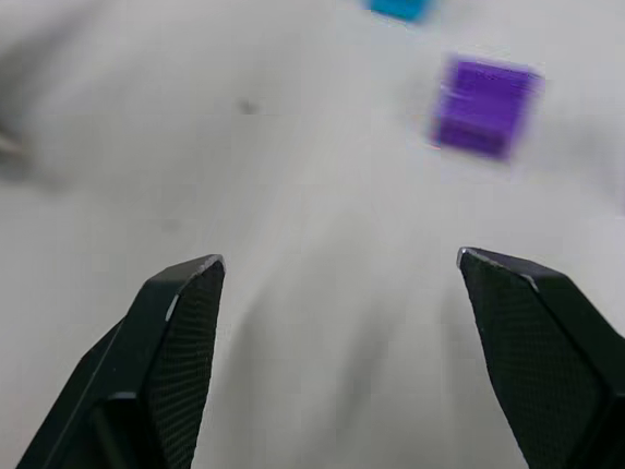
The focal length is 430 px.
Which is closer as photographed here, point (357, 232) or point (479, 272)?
point (479, 272)

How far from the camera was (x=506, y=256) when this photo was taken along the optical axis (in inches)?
3.76

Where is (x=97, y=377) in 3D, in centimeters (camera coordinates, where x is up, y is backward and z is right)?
(-2.1, -6.0, -3.1)

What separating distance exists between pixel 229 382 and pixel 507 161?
0.425ft

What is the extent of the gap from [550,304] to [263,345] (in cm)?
8.5

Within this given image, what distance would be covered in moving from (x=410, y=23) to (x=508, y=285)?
175 mm

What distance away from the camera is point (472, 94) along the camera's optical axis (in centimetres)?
15.9

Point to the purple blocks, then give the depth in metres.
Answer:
(483,105), 0.158 metres

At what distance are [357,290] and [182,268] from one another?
2.57 inches

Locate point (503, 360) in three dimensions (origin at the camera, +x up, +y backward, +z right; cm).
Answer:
(-2.4, -8.2, 3.7)

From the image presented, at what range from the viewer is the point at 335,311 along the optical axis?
136 mm

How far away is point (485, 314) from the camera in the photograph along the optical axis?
93mm

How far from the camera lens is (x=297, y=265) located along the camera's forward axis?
0.475 feet

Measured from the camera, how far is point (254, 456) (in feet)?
0.37

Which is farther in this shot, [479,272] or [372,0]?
[372,0]

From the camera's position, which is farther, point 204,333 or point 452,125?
point 452,125

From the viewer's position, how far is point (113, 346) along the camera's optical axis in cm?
6.3

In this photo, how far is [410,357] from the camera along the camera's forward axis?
12.5 centimetres
